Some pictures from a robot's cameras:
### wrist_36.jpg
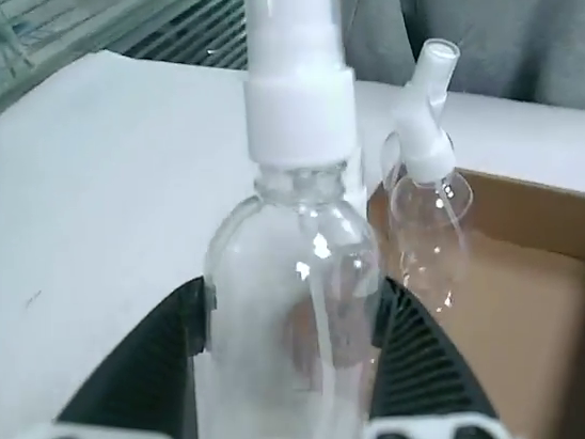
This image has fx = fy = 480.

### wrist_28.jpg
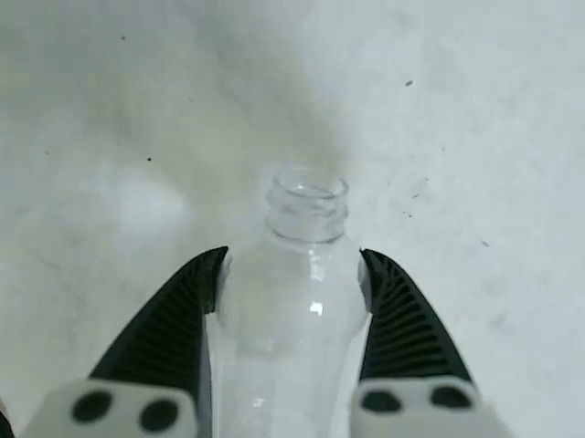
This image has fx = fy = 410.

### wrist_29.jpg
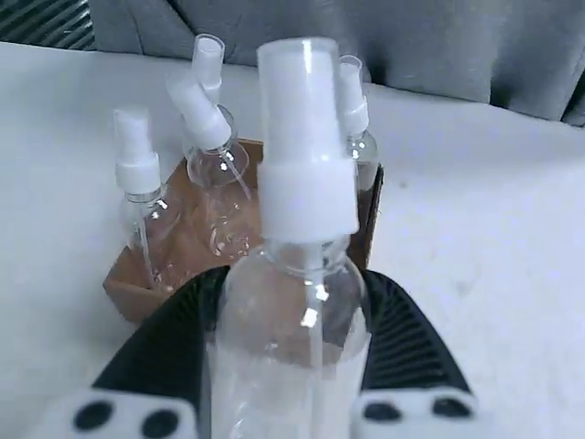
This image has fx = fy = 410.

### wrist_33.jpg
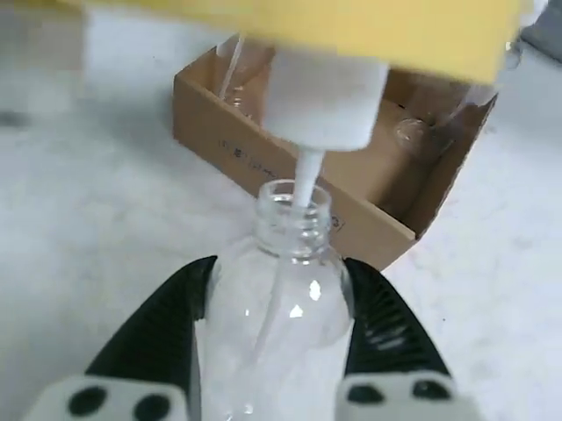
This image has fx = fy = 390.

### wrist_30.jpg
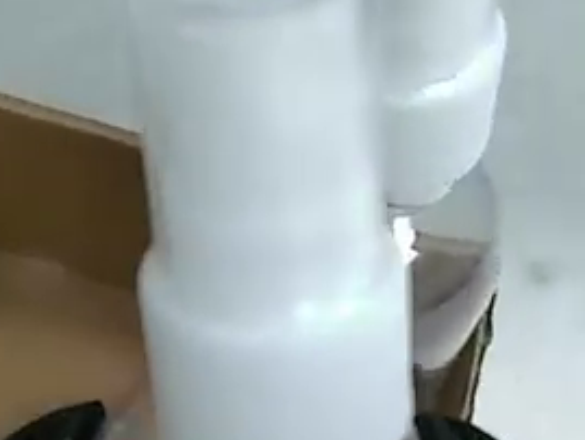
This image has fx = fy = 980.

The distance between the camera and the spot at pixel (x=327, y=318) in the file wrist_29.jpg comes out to 113 mm.
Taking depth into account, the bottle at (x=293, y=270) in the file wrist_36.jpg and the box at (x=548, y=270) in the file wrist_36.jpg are 240 mm apart.
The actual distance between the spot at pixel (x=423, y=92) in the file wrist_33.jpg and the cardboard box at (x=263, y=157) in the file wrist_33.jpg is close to 154 mm.
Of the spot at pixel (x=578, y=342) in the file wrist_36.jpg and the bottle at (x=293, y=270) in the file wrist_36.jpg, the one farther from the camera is the spot at pixel (x=578, y=342) in the file wrist_36.jpg.
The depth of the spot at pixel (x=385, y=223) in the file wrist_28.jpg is 144 mm.
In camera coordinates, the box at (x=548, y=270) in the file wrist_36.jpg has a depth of 295 mm.
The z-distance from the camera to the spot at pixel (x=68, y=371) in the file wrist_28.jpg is 175 mm.
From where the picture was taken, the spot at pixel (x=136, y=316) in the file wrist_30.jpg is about 240 mm away.
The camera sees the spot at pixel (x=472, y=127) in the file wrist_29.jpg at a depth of 425 mm.
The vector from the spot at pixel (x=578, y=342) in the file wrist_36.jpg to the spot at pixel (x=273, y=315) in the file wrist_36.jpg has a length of 220 mm.
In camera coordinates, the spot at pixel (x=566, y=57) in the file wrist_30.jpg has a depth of 318 mm.
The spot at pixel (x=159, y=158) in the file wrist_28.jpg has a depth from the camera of 134 mm.
